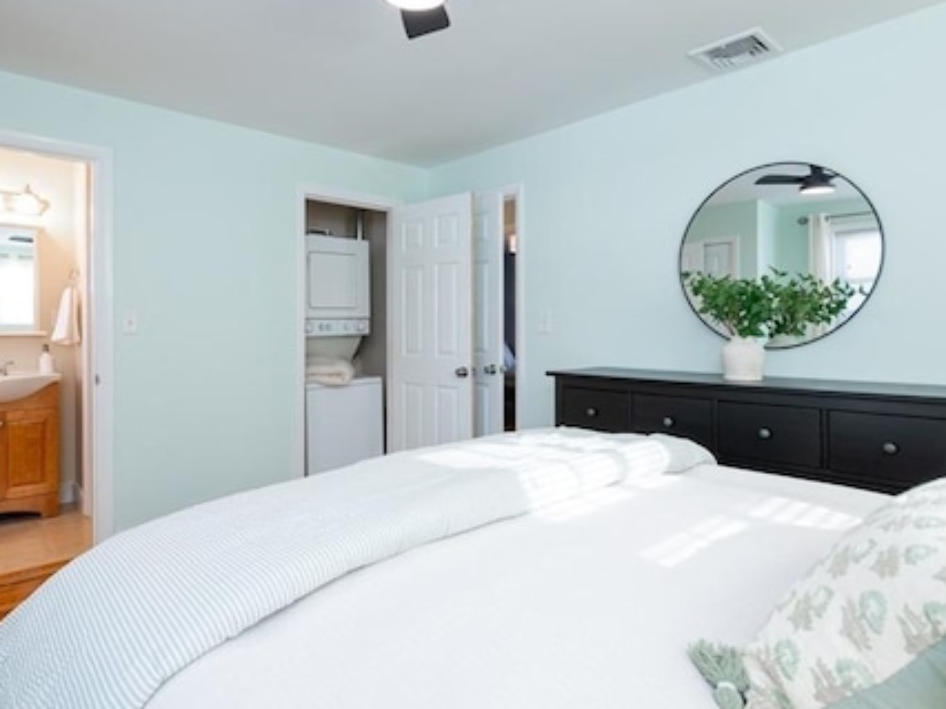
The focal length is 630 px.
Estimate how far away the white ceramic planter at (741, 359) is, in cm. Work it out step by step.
Endpoints: (743, 337), (743, 382)
Real size ≈ 18.1 cm
Size in the image = 382 - 337 = 45 px
Distance from the camera = focal length · real size / size in the image = 630 · 18.1 / 45 = 253.4 cm
